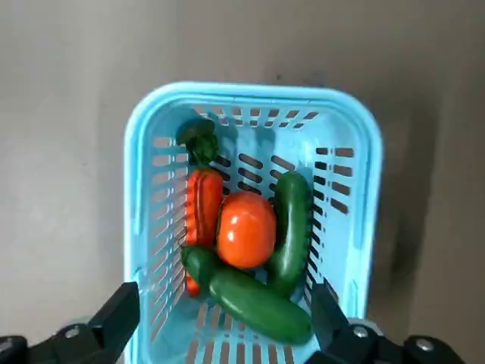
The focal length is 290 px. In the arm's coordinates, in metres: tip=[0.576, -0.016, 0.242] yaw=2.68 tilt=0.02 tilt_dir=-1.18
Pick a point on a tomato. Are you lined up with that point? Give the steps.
Tomato: at (246, 235)
Going straight down, the gripper lands at: (238, 219)
Error right in the image ~ 0.008 m
Error up in the image ~ -0.017 m
Image right, in the arm's axes = (cos(yaw), sin(yaw)) = (cos(2.68), sin(2.68)) = (-0.895, 0.445)
Image up, in the arm's axes = (-sin(yaw), cos(yaw)) = (-0.445, -0.895)
Move = error right * image right + error up * image up = 0.008 * (-0.895, 0.445) + (-0.017) * (-0.445, -0.895) = (0.000, 0.019) m
Target = tip + move = (0.576, -0.016) + (0.000, 0.019) = (0.576, 0.003) m
Distance to move = sqrt(0.000**2 + 0.019**2) = 0.019 m
Lined up (within 0.02 m)? 0.019 < 0.02, so yes
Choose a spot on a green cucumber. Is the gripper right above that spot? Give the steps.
Green cucumber: at (253, 303)
Going straight down, the gripper lands at: (238, 219)
Error right in the image ~ 0.014 m
Error up in the image ~ -0.091 m
Image right, in the arm's axes = (cos(yaw), sin(yaw)) = (cos(2.68), sin(2.68)) = (-0.895, 0.445)
Image up, in the arm's axes = (-sin(yaw), cos(yaw)) = (-0.445, -0.895)
Move = error right * image right + error up * image up = 0.014 * (-0.895, 0.445) + (-0.091) * (-0.445, -0.895) = (0.028, 0.088) m
Target = tip + move = (0.576, -0.016) + (0.028, 0.088) = (0.604, 0.072) m
Distance to move = sqrt(0.028**2 + 0.088**2) = 0.092 m
Lined up (within 0.02 m)? 0.092 >= 0.02, so no
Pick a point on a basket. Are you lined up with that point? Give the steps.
Basket: at (319, 133)
Going straight down, the gripper lands at: (238, 219)
Error right in the image ~ 0.085 m
Error up in the image ~ 0.090 m
Image right, in the arm's axes = (cos(yaw), sin(yaw)) = (cos(2.68), sin(2.68)) = (-0.895, 0.445)
Image up, in the arm's axes = (-sin(yaw), cos(yaw)) = (-0.445, -0.895)
Move = error right * image right + error up * image up = 0.085 * (-0.895, 0.445) + 0.090 * (-0.445, -0.895) = (-0.116, -0.043) m
Target = tip + move = (0.576, -0.016) + (-0.116, -0.043) = (0.460, -0.059) m
Distance to move = sqrt((-0.116)**2 + (-0.043)**2) = 0.124 m
Lined up (within 0.02 m)? 0.124 >= 0.02, so no
